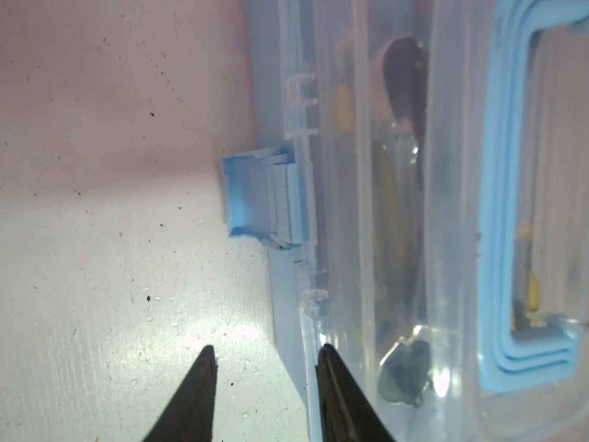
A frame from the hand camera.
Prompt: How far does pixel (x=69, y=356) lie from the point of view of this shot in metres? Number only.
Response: 0.146

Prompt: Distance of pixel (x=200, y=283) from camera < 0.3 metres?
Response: Yes

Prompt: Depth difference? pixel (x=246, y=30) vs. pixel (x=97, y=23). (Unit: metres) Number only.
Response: 0.032

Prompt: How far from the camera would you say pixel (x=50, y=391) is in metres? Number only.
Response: 0.144

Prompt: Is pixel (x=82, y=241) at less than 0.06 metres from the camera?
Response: No

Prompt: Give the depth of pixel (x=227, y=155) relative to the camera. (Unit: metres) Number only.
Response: 0.164

